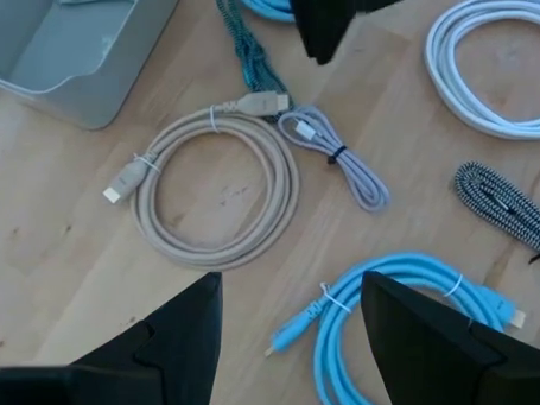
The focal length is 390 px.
the beige coil at [222, 196] sideways distance from gripper (inches; count right as positive): -1.5
the blue coil at [332, 354] sideways distance from gripper (inches; positive means right): +1.8
distance camera to the blue coil at [332, 354] (inches): 11.0
forward end effector travel left to the beige coil at [222, 196] (inches): 8.7
